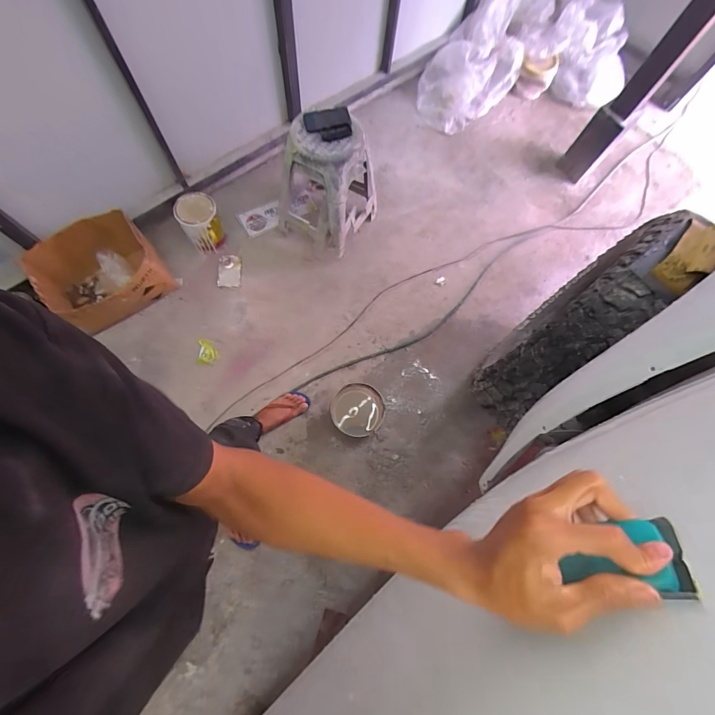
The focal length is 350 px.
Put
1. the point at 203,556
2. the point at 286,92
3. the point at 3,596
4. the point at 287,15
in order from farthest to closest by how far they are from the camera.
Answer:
the point at 286,92 → the point at 287,15 → the point at 203,556 → the point at 3,596

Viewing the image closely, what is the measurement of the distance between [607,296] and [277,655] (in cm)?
151.6

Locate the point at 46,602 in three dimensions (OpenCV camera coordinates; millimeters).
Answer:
(-168, 132, 190)

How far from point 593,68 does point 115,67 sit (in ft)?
8.010

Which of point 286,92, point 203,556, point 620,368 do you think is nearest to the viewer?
point 203,556

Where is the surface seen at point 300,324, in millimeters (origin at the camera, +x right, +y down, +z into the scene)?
(-270, -158, 1675)

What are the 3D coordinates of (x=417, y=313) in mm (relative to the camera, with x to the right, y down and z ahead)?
(288, -213, 1699)

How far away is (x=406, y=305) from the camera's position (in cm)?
170.7

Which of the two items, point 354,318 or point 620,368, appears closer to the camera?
point 620,368

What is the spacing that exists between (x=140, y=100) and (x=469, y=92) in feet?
5.535

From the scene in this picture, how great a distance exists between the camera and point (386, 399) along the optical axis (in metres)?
1.531

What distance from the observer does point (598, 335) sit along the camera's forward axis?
2.719 ft

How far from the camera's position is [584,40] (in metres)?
1.939

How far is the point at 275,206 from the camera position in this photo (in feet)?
5.845

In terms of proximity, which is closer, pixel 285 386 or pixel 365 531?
pixel 365 531

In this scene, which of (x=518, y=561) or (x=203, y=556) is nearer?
(x=518, y=561)

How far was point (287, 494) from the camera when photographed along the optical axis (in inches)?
14.17

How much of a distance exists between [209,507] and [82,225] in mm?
1666

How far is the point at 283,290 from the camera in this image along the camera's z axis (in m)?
1.726

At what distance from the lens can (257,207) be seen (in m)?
1.819

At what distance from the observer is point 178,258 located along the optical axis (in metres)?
1.692

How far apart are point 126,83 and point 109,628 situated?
1566 mm

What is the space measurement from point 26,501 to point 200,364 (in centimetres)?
143.2
